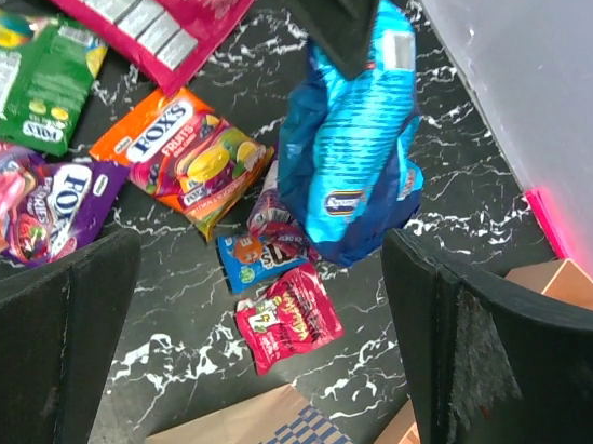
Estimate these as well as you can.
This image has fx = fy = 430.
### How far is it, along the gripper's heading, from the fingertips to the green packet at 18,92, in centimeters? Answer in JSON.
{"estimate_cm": 30.1}

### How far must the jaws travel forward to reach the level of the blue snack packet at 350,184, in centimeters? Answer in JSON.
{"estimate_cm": 7.6}

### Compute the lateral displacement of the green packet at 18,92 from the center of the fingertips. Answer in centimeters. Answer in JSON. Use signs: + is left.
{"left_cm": 28.1}

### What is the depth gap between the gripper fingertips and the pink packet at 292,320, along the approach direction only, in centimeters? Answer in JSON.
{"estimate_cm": 10.0}

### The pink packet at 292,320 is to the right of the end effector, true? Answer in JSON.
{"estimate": true}

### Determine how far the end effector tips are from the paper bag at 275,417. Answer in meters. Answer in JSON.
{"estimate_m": 0.291}

